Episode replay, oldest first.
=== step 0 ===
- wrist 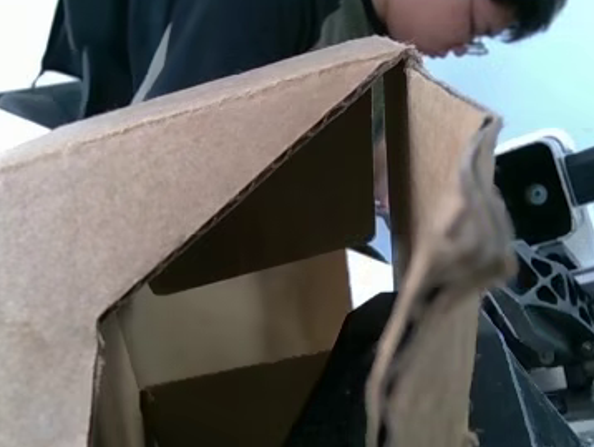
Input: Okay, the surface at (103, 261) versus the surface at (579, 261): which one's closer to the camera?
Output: the surface at (103, 261)
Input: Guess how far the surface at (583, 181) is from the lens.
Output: around 9.6in
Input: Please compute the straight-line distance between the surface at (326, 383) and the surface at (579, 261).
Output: around 7.8in
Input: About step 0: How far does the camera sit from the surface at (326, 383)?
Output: around 2.7in
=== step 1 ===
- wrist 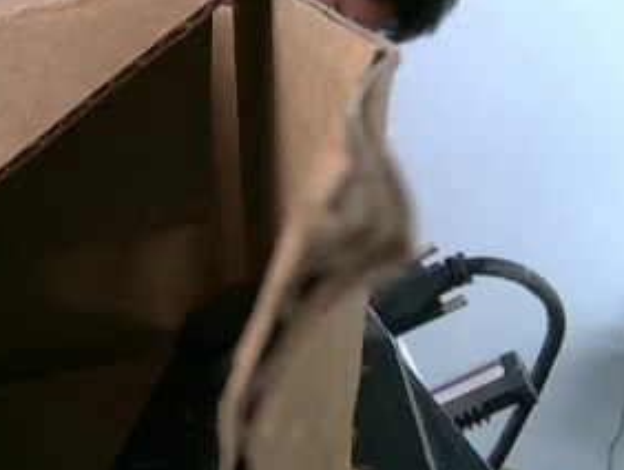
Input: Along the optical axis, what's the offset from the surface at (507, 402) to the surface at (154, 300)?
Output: around -3.9in
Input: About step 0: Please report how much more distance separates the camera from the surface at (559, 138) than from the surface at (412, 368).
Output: around 7.5in
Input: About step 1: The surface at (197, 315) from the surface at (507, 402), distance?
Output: around 6.4in
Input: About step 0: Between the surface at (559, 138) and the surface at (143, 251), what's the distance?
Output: around 9.0in
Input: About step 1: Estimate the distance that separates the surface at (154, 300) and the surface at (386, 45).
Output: around 2.6in
